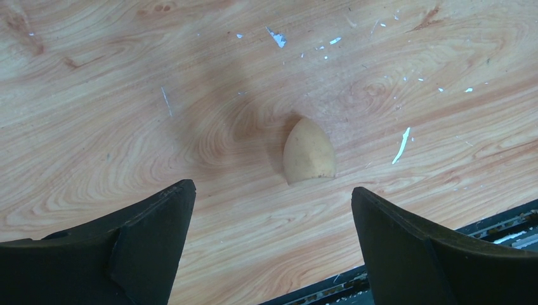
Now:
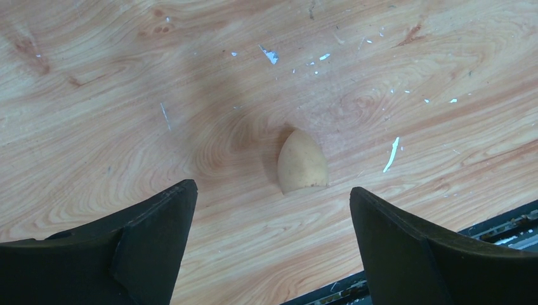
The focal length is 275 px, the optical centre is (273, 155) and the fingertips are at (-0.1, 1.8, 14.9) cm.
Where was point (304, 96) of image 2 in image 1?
[312, 83]
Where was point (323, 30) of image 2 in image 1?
[334, 12]
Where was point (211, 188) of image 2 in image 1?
[214, 177]
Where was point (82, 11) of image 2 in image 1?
out of view
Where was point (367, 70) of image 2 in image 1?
[380, 56]
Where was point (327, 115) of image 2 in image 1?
[336, 103]
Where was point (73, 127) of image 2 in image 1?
[70, 111]
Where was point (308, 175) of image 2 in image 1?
[315, 166]
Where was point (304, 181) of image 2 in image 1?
[311, 172]
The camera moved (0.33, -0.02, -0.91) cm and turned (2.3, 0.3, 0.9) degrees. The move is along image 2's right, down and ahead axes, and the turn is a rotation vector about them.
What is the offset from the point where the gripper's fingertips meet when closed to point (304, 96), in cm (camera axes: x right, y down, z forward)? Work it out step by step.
Same point in image 1: (312, 83)
Lens distortion: small
Without the rotation = (312, 83) rotated by (-2.3, -0.3, -0.9) degrees = (309, 94)
Shift in x = 309 − 304 = 5 px, too small to triangulate
Estimated depth ≈ 22.1 cm
Right of the camera = (x − centre x) × depth ÷ focal length = (304 − 273) × 22.1 ÷ 275 = 2.5 cm
Down from the camera = (y − centre y) × depth ÷ focal length = (96 − 155) × 22.1 ÷ 275 = -4.7 cm
Offset = (right, down, depth) − fingertips = (2.5, -4.7, 22.1) − (-0.1, 1.8, 14.9) = (2.6, -6.5, 7.2) cm
Between the fingers? no
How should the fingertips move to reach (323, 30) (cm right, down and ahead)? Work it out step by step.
Same point in image 1: (334, 12)
Lens distortion: small
Without the rotation = (334, 12) rotated by (-2.3, -0.3, -0.9) degrees = (329, 25)
Shift in x = 329 − 323 = 6 px, too small to triangulate
Estimated depth ≈ 20.9 cm
Right of the camera = (x − centre x) × depth ÷ focal length = (323 − 273) × 20.9 ÷ 275 = 3.8 cm
Down from the camera = (y − centre y) × depth ÷ focal length = (30 − 155) × 20.9 ÷ 275 = -9.5 cm
Offset = (right, down, depth) − fingertips = (3.8, -9.5, 20.9) − (-0.1, 1.8, 14.9) = (3.9, -11.3, 6.0) cm
Between the fingers? no
